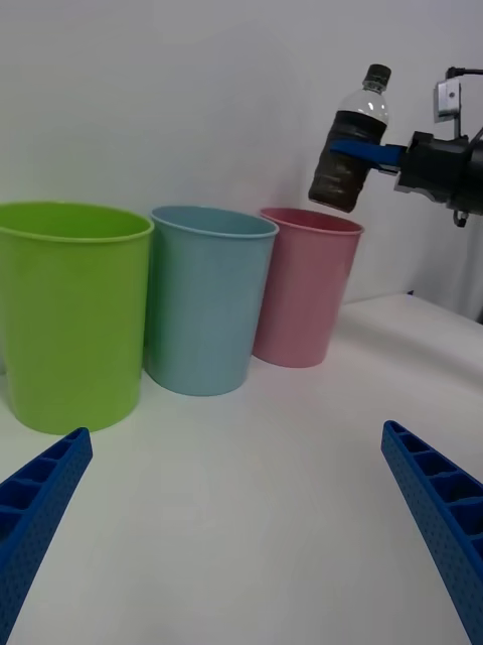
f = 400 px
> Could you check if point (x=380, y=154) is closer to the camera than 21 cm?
No
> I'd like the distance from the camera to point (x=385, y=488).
39.6 cm
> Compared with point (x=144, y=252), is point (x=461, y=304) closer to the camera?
No
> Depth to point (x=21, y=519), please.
10.0 cm
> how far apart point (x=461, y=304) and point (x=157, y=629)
133.6 cm
